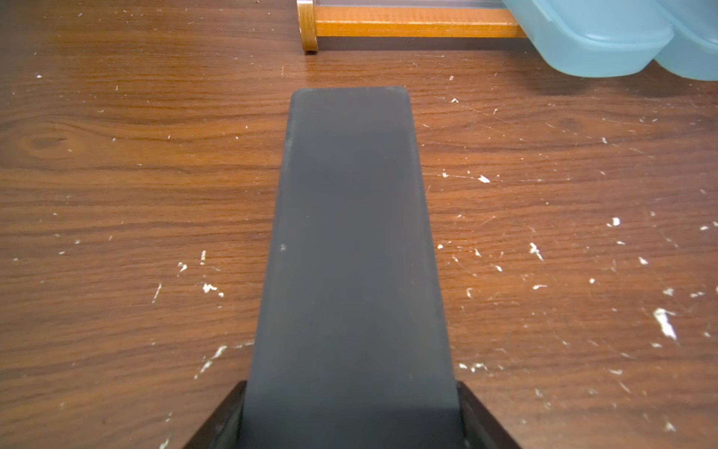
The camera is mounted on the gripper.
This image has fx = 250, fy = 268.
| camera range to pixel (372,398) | 7.6 cm |
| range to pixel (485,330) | 12.5 cm |
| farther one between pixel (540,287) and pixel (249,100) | pixel (249,100) |
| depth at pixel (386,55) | 20.3 cm |
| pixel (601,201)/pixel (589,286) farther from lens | pixel (601,201) |
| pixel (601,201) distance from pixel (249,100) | 24.4 cm |
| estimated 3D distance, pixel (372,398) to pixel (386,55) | 22.5 cm |
